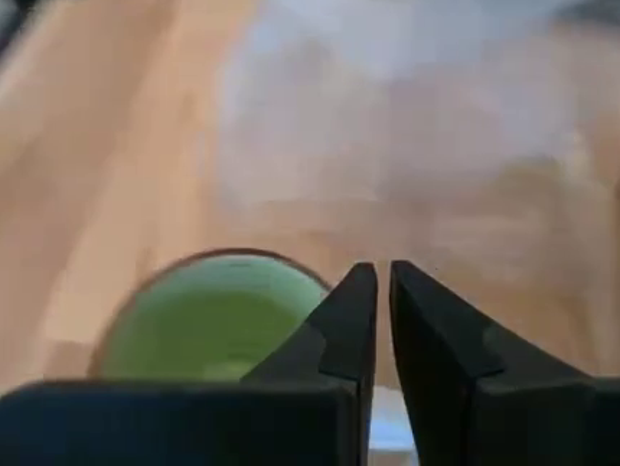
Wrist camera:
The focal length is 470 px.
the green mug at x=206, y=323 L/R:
left
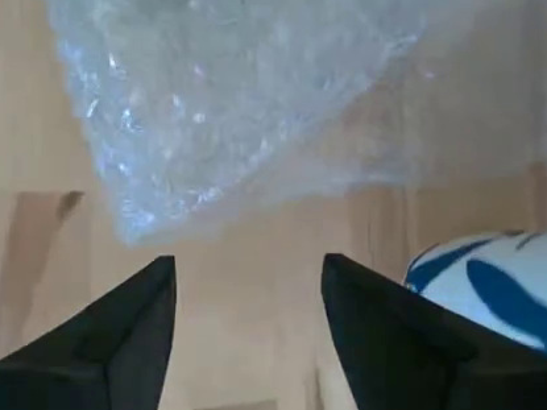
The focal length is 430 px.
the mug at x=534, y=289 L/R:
right
